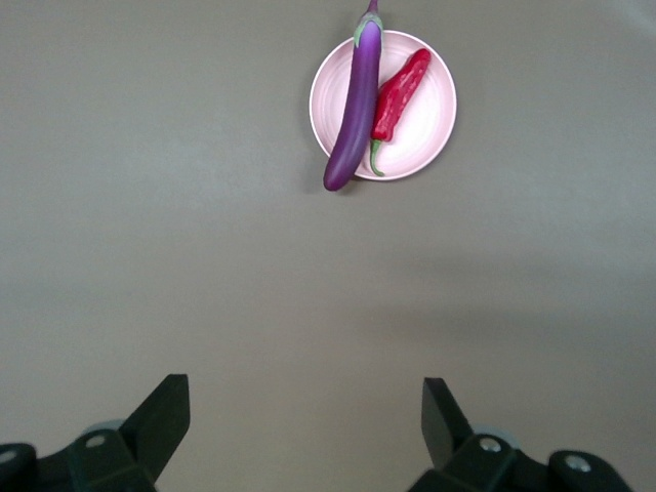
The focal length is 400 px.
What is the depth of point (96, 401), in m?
0.617
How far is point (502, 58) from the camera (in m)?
0.550
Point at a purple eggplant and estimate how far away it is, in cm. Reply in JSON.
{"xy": [354, 133], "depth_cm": 50.7}
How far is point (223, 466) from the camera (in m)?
0.623
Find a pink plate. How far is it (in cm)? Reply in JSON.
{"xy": [422, 132], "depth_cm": 55.2}
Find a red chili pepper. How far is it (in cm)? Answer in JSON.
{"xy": [397, 91], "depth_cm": 52.2}
